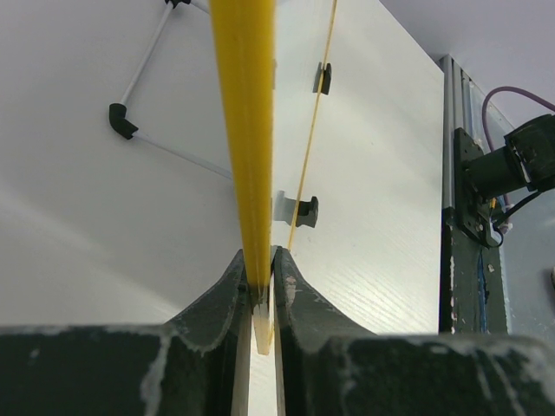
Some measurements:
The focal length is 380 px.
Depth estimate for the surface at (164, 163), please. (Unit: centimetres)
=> 26.0 centimetres.
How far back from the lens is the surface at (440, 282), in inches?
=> 17.2 inches.
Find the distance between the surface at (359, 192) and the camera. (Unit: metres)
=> 0.387 metres.
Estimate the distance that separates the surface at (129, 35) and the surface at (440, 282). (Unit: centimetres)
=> 40.4 centimetres.
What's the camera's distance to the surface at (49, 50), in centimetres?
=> 23.7 centimetres.
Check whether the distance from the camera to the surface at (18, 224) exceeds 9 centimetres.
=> Yes.
